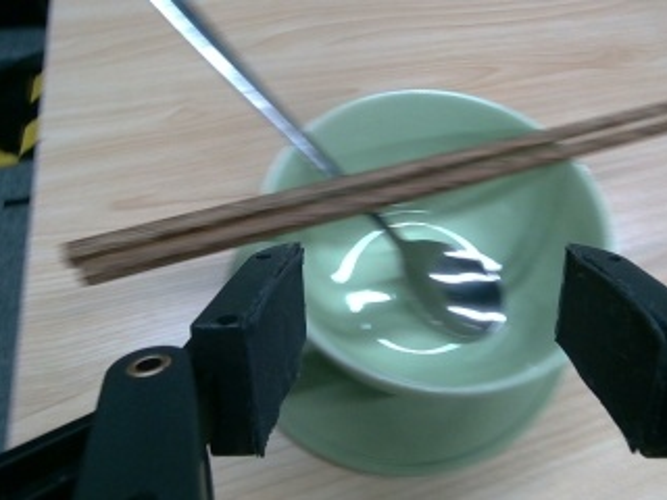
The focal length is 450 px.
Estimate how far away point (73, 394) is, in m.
0.18
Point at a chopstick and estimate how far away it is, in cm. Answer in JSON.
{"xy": [115, 255], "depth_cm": 13.1}
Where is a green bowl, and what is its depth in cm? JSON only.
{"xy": [399, 380], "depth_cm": 12.6}
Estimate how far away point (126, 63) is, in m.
0.28
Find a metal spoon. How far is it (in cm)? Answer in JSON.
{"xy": [457, 288], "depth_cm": 18.0}
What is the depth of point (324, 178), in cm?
17.6
